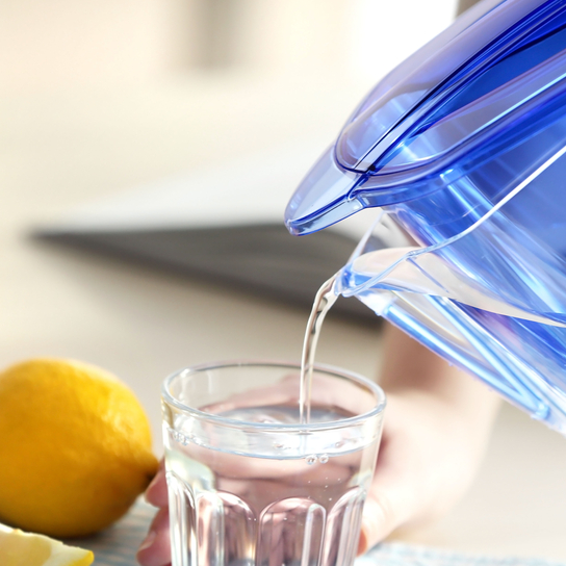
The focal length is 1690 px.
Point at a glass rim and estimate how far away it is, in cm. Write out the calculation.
Position in the image: (280, 365)
Endpoints: (161, 388), (384, 401)
Apparent size = √((384 − 161)² + (401 − 388)²) = 223 px
True size ≈ 8.0 cm
Distance = focal length × true size / apparent size = 1690 × 8.0 / 223 = 60.6 cm
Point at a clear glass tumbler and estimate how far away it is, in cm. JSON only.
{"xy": [265, 497], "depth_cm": 59.8}
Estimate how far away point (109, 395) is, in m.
0.693
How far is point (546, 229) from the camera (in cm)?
51.6
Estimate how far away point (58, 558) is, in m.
0.610
